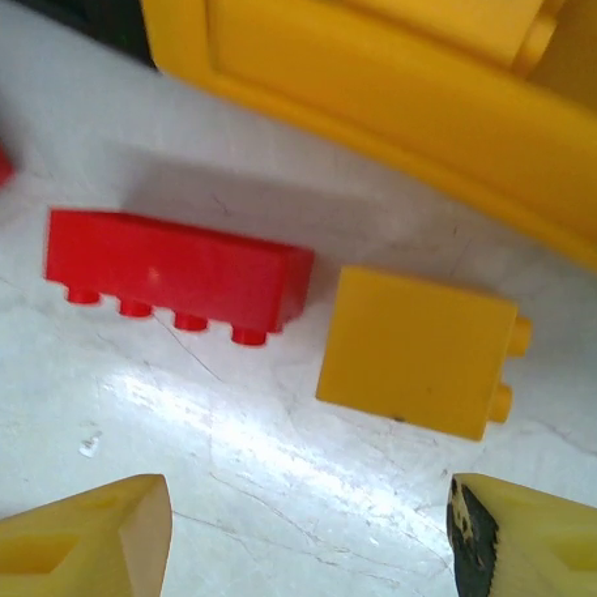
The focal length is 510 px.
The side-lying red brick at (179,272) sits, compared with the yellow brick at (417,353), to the left in the photo.
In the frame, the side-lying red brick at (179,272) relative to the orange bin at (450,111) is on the left.
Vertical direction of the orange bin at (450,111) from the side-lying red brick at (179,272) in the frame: up
